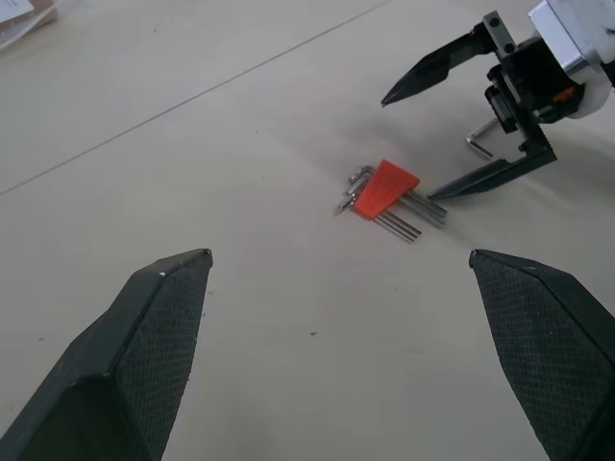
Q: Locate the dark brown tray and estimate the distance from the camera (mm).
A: No dark brown tray in view.
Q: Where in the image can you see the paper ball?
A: No paper ball visible.
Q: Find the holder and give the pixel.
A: (384, 187)
